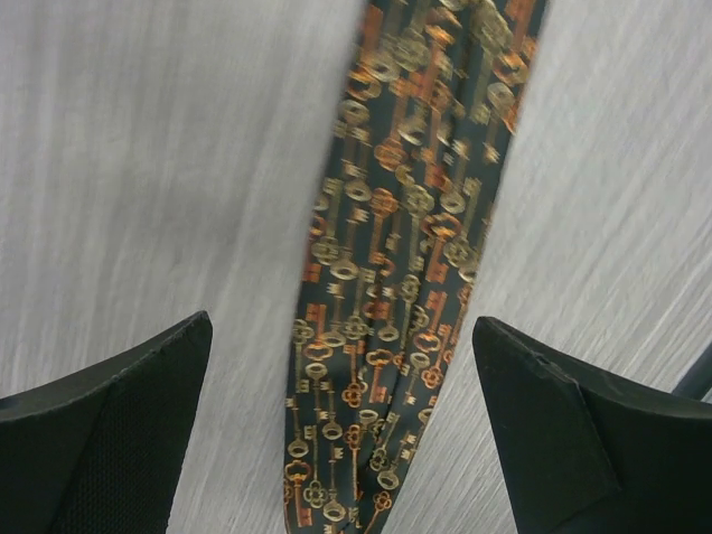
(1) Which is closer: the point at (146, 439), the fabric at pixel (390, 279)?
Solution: The point at (146, 439)
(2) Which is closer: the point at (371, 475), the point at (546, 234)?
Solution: The point at (546, 234)
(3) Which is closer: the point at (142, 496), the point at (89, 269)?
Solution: The point at (142, 496)
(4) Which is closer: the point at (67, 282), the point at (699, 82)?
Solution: The point at (699, 82)
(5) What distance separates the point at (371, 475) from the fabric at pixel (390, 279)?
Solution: Around 10.7 cm
